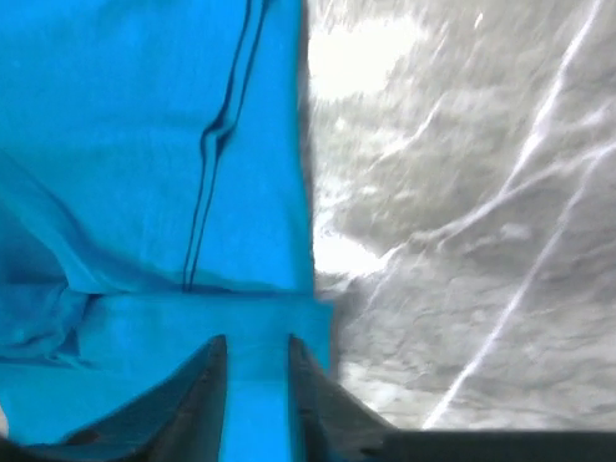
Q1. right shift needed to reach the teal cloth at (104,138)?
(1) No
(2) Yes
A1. (1) No

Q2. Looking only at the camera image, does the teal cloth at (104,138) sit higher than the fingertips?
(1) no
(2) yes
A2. (2) yes

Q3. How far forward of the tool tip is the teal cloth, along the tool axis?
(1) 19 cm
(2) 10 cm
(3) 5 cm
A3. (2) 10 cm

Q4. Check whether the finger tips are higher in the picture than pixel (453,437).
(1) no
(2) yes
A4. (2) yes

